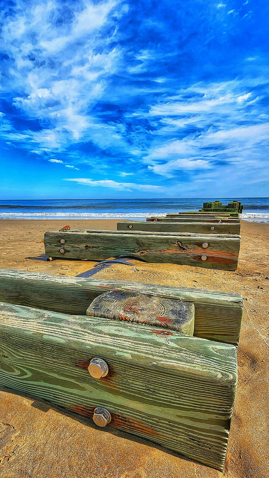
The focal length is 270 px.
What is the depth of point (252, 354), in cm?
166.1
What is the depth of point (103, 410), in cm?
112.9
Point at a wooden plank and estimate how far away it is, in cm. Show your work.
Position in the image: (147, 246)
Endpoints: (44, 242), (239, 251)
Size in pixels = √((239 − 44)² + (251 − 242)²) = 195 px
Real size ≈ 195.0 cm
Depth = focal length × real size ÷ size in pixels = 270 × 195.0 ÷ 195 = 270.0 cm
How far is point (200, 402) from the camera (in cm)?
101.6
